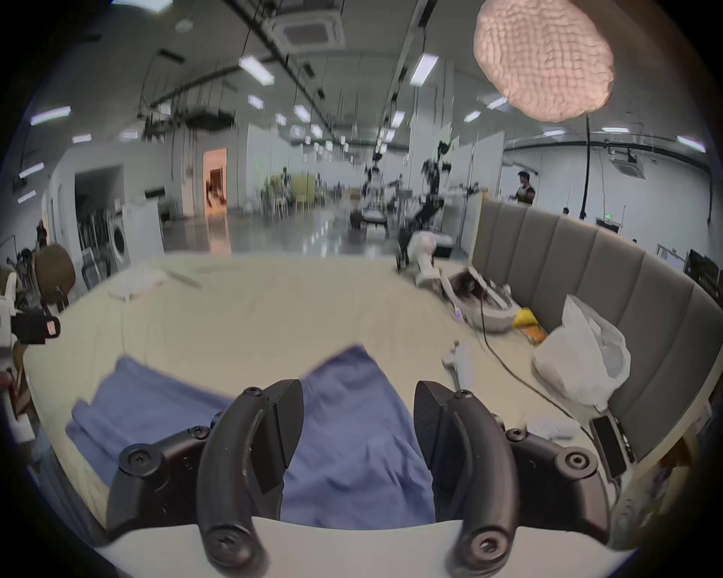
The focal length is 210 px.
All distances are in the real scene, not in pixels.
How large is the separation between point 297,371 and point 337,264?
582mm

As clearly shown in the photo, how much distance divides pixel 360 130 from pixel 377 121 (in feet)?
2.104

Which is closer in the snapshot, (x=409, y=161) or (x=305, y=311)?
(x=305, y=311)

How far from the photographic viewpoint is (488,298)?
539 millimetres

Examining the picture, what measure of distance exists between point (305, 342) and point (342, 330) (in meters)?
0.093

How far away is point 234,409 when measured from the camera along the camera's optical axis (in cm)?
6.6

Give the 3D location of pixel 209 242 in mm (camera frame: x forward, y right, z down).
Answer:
(3068, -2671, -827)

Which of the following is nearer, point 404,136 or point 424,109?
point 424,109

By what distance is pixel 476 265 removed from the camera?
963 mm

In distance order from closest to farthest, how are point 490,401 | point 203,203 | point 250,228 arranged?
point 490,401 → point 250,228 → point 203,203

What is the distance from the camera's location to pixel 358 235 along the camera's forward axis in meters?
3.605

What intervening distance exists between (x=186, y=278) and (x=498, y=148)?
10.128ft

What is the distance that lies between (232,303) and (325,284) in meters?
0.306

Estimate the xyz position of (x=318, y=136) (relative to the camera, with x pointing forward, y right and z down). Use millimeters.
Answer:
(5776, -1430, -5011)

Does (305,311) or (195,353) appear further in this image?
(305,311)

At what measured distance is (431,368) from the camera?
1.310ft

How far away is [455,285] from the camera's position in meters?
0.641

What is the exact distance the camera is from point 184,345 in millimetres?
369

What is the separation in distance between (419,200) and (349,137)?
5320mm

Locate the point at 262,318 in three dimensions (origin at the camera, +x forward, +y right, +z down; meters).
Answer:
(0.502, -0.253, 0.074)

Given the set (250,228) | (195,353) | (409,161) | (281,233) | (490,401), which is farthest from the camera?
(409,161)

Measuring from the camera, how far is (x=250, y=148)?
17.152 feet

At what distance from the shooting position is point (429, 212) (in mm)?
2467
